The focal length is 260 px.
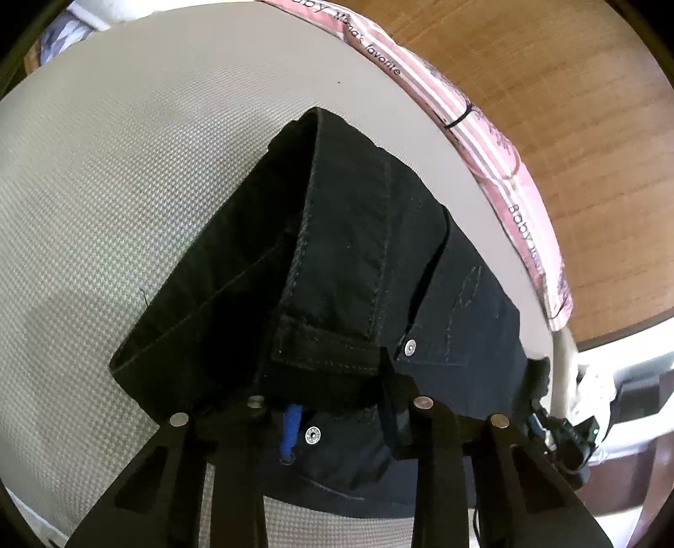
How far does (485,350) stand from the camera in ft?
0.763

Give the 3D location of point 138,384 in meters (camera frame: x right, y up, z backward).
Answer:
(-0.082, -0.041, -0.078)

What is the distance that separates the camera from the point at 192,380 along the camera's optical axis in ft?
0.309

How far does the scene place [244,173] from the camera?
0.148 m

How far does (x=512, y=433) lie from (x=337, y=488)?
0.341 feet

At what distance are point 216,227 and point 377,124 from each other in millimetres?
232

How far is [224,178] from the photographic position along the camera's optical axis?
0.457ft

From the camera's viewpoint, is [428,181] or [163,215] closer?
[163,215]

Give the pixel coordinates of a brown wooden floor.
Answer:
(569,84)

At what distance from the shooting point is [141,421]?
0.271 feet

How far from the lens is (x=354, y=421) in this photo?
5.28 inches

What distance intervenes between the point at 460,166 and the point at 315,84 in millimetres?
278

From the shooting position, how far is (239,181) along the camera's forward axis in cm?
14.5

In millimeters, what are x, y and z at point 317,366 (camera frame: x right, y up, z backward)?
(-8, -31, -93)

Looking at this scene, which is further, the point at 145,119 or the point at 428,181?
the point at 428,181

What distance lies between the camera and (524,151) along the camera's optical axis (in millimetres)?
439

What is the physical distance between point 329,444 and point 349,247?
104 millimetres

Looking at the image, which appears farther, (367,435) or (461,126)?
(461,126)
